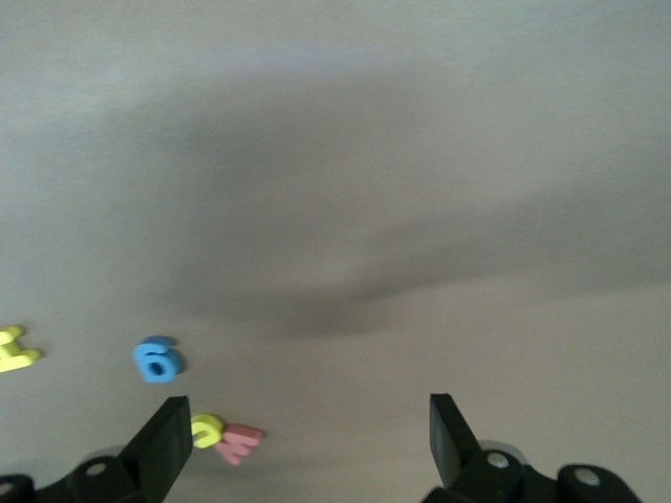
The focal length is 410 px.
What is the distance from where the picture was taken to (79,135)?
204mm

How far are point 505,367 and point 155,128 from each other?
0.779 ft

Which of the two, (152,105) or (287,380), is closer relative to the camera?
(152,105)

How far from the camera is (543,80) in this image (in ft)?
0.573

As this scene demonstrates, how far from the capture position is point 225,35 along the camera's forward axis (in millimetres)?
178

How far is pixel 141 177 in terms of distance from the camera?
0.693ft

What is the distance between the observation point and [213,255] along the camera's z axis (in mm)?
229

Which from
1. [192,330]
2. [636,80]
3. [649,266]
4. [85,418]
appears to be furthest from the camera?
[85,418]

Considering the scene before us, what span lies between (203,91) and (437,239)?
136 millimetres

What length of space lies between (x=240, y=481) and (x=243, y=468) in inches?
0.67

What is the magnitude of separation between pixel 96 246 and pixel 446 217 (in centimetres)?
19.7

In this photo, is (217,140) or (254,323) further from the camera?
(254,323)

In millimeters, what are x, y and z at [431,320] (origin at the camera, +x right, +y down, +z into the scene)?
(54, 39, 236)

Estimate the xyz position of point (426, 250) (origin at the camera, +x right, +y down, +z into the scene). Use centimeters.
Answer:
(4.7, -0.1, 21.6)

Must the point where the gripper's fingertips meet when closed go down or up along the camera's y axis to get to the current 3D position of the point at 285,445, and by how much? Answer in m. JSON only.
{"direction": "down", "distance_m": 0.082}

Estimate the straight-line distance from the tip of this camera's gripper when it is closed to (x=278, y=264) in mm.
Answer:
86

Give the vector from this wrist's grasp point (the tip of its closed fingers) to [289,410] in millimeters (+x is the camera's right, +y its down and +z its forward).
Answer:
(-22, 49, 116)

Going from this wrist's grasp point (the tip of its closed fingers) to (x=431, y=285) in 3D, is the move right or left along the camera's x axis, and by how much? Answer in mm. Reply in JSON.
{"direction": "right", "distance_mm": 63}

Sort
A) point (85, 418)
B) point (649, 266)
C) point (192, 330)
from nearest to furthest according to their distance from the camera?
point (649, 266), point (192, 330), point (85, 418)

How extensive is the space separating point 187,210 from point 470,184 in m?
0.147

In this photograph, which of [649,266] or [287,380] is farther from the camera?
[287,380]

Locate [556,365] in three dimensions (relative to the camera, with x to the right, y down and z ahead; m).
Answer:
(0.131, 0.067, 0.242)

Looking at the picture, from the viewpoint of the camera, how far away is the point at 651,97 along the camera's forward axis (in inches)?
6.85

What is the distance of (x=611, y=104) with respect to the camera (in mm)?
176

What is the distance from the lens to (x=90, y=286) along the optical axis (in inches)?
9.70

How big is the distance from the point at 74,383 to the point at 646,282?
0.367 m

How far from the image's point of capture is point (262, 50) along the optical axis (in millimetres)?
179
